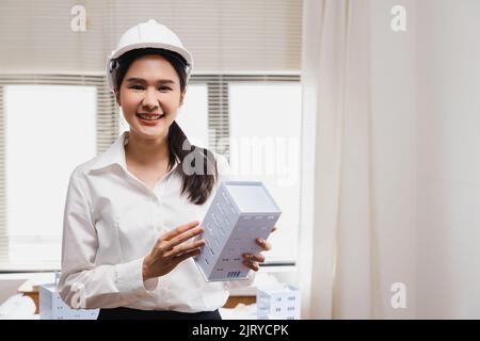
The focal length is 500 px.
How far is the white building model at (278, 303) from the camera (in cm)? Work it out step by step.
Opposite edges: (256, 301), (299, 301)
Real size ~ 18.7 cm
Size in the image = 299 - 256 = 43 px
Distance from the camera = focal length * real size / size in the image = 500 * 18.7 / 43 = 217.4 cm
